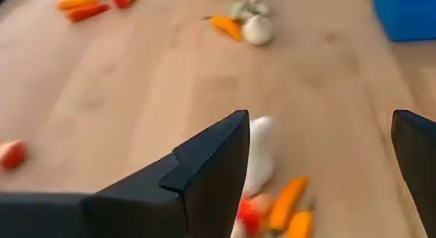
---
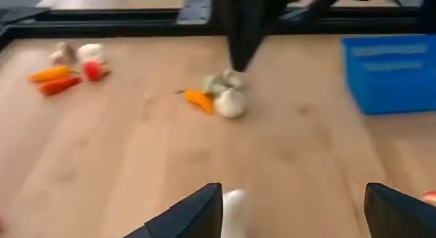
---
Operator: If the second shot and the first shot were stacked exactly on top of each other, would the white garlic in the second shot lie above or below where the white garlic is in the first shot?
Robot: below
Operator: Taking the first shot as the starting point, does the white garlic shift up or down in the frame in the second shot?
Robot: down
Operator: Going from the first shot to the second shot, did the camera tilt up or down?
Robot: up
